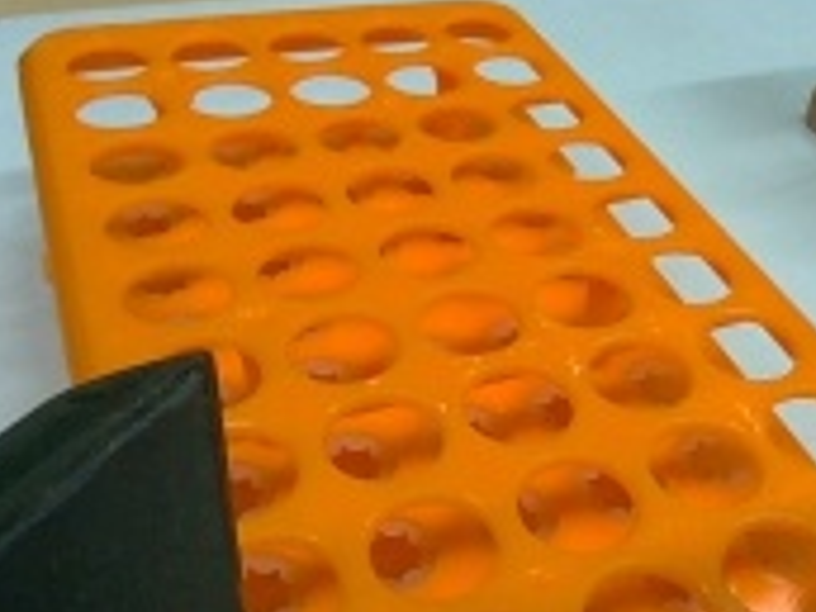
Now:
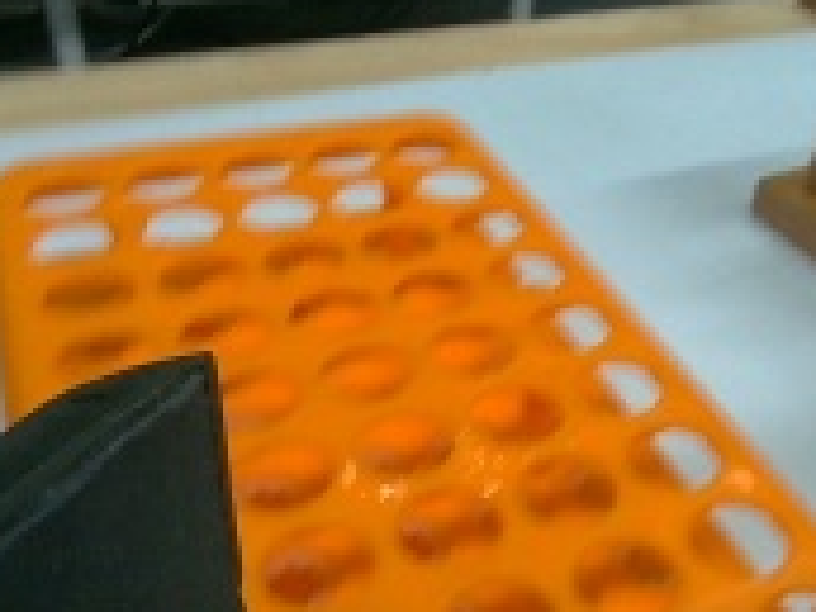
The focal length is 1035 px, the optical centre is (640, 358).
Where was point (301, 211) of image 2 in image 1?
[352, 90]
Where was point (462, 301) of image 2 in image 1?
[523, 186]
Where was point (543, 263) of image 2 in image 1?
[603, 153]
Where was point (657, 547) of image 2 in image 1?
[735, 436]
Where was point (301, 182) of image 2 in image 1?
[351, 62]
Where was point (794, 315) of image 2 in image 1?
out of view
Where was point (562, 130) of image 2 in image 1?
[609, 33]
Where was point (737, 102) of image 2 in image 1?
[789, 12]
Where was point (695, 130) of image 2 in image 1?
[745, 39]
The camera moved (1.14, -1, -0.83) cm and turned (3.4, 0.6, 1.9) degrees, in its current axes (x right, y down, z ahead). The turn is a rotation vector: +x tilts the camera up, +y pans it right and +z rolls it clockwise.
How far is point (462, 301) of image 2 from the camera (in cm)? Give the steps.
Match in image 1: (523, 186)
Lens distortion: small
Without the rotation = (523, 186) rotated by (-3.4, -0.6, -1.9) degrees = (508, 252)
Shift in y = 252 - 301 = -49 px
Pixels from centre = 252 - 358 = -106 px
Depth = (focal length · move down - pixels from centre · move ahead) / shift = (1035 · (-1) - (-106) · (-0.83)) / (-49) = (-1035 - 87.98) / (-49) = -1122.98 / (-49) = 22.9 cm
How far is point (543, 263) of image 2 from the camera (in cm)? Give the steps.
Match in image 1: (603, 153)
Lens distortion: small
Without the rotation = (603, 153) rotated by (-3.4, -0.6, -1.9) degrees = (587, 218)
Shift in y = 218 - 263 = -45 px
Pixels from centre = 218 - 358 = -140 px
Depth = (focal length · move down - pixels from centre · move ahead) / shift = (1035 · (-1) - (-140) · (-0.83)) / (-45) = (-1035 - 116.2) / (-45) = -1151.2 / (-45) = 25.6 cm
